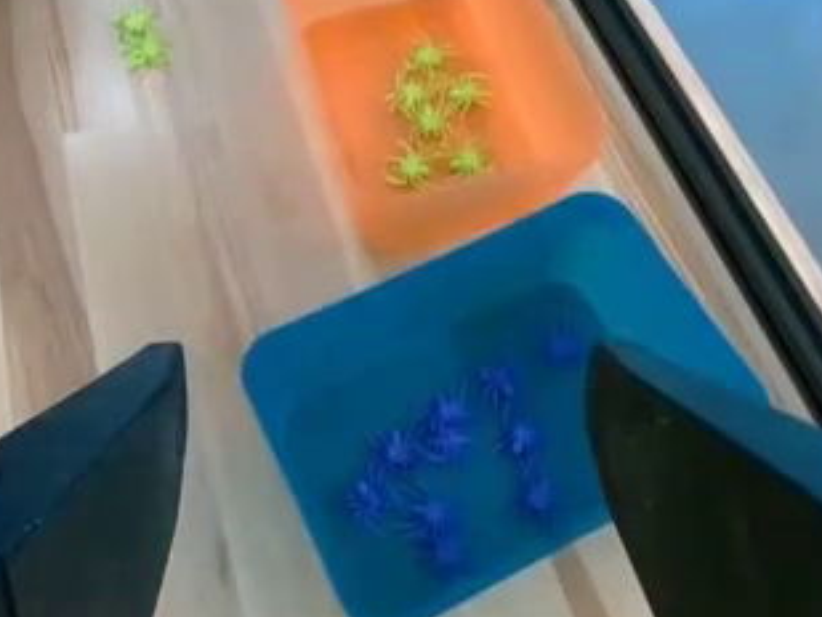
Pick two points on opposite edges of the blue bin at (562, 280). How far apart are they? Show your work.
Physical size: about 19.0 cm
Edge pixels: (298, 501), (696, 302)
Size in the image = sqrt((696 - 298)^2 + (501 - 302)^2) = 445 px
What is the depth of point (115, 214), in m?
0.470
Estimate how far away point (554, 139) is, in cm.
46.9
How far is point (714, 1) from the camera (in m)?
1.653
